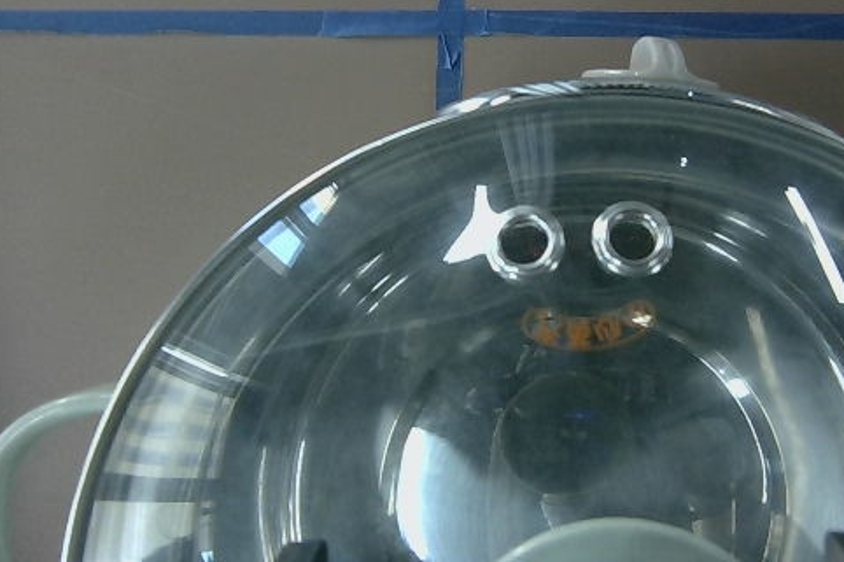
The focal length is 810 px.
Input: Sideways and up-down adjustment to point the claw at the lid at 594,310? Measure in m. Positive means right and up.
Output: 0.015, 0.030
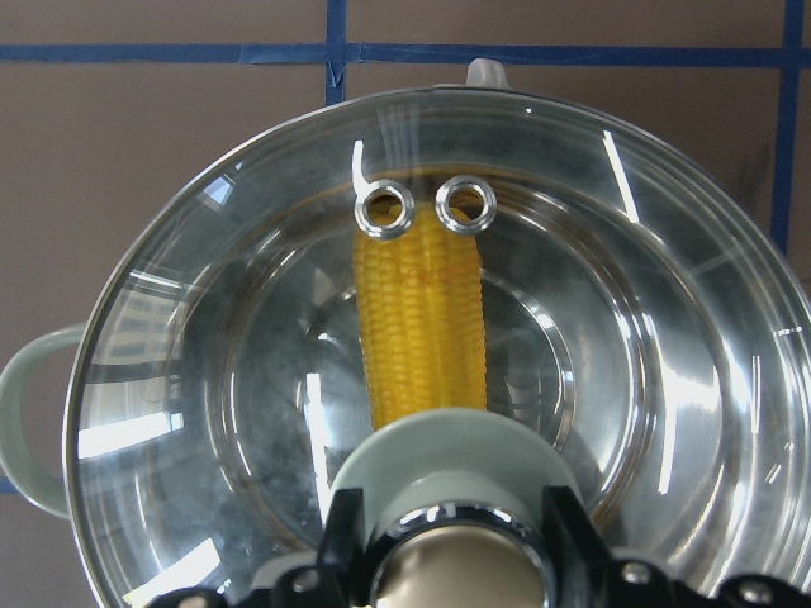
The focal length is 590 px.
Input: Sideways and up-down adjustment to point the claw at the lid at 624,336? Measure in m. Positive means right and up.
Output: 0.082, 0.036
